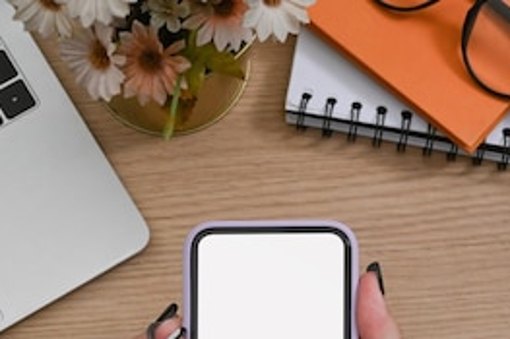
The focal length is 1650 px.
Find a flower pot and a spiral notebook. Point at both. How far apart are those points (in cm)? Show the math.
Flower pot: pixel (185, 105), depth: about 79.5 cm
Spiral notebook: pixel (398, 124), depth: about 80.5 cm
Gap across the image: about 10.4 cm
Depth gap = 80.5 - 79.5 = 1.0 cm
Straight-line distance = sqrt(gap across the image^2 + depth gap^2) = sqrt(10.4^2 + 1.0^2) = 10.4 cm
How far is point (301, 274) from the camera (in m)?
0.749
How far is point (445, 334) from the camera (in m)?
0.802
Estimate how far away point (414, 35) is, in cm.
80.6
